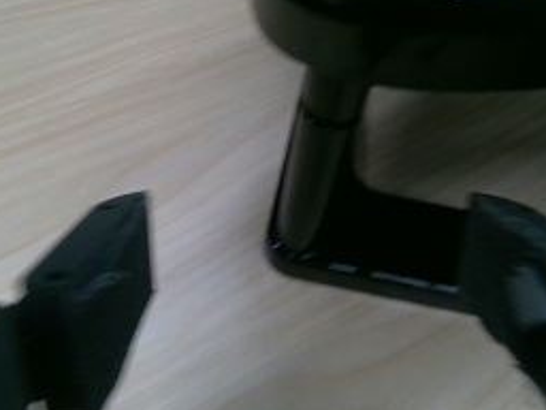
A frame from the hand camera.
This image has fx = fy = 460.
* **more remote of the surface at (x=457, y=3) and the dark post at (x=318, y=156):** The dark post at (x=318, y=156).
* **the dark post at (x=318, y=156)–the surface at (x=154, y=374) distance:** 9cm.
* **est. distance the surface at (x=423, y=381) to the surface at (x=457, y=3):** 12cm.
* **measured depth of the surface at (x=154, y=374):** 15cm.
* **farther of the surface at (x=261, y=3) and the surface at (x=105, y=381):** The surface at (x=261, y=3).
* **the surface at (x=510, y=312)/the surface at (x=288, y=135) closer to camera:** The surface at (x=510, y=312).
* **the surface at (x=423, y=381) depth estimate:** 16cm.
